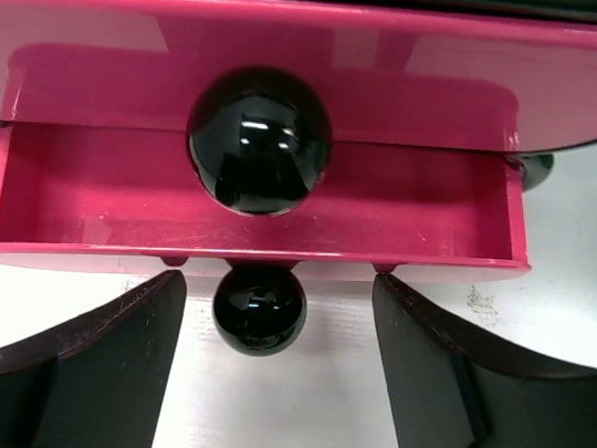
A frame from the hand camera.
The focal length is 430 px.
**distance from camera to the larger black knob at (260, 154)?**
7.9 centimetres, roughly.

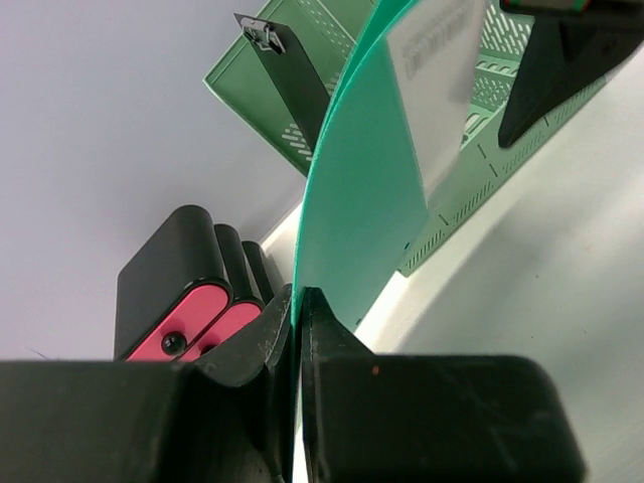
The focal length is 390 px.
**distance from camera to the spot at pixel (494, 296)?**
41.1 centimetres, roughly.

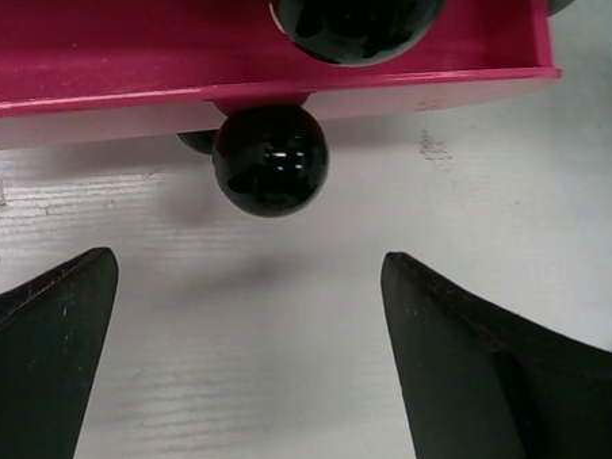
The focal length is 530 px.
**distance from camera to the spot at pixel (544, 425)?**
6.7 centimetres, roughly.

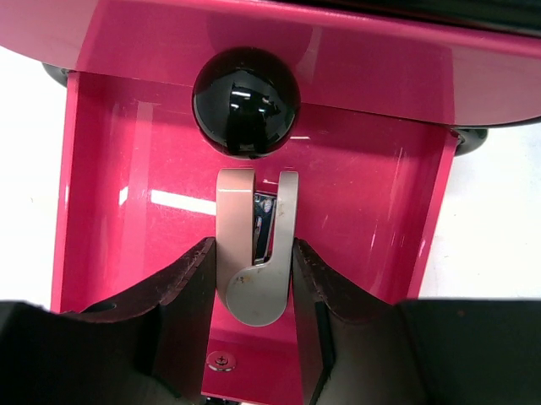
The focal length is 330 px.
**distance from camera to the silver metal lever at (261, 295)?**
14.2 centimetres, roughly.

